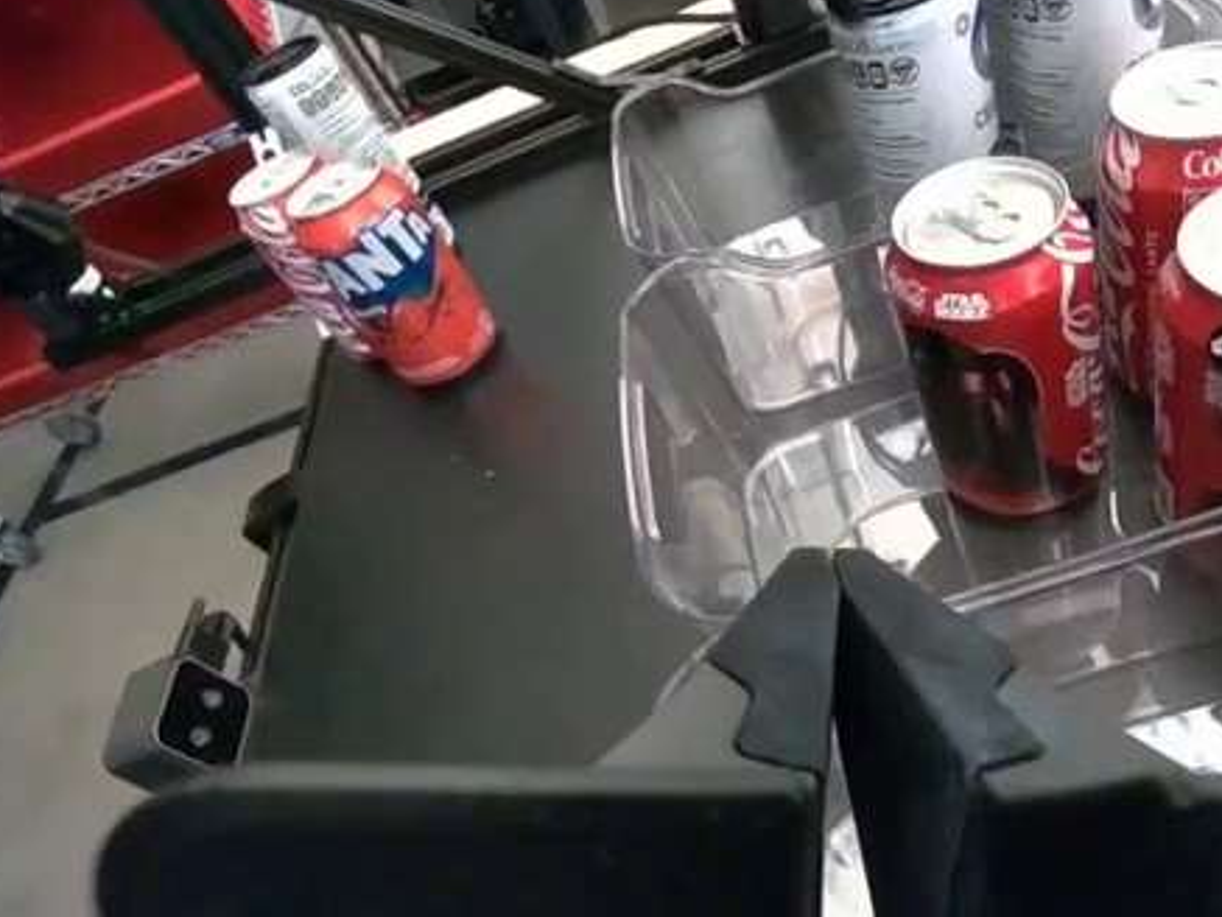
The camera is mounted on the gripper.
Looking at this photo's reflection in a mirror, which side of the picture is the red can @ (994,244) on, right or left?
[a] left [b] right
a
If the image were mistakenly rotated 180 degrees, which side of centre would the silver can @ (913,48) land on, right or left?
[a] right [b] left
b
